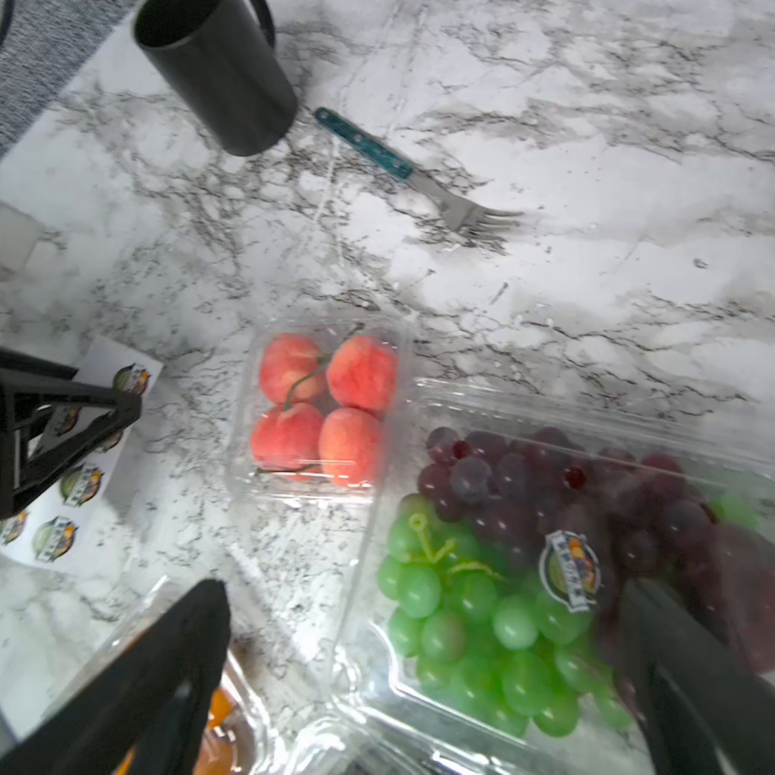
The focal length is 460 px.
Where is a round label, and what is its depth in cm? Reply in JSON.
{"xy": [569, 569], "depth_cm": 17.0}
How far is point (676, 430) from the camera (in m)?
0.245
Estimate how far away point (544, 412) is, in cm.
26.6
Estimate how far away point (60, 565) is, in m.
0.309
